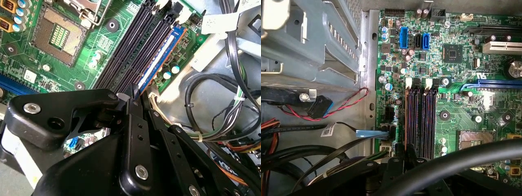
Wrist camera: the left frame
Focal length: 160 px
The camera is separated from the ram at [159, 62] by 0.140 m.
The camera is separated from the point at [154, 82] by 0.172 m.
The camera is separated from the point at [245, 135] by 0.141 m.
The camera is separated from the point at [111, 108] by 0.109 m.
